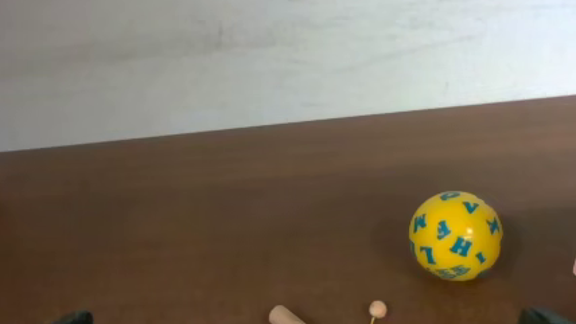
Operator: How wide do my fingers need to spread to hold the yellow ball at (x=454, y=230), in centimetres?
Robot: approximately 6.6 cm
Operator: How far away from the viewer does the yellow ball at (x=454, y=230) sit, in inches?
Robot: approximately 12.4 in
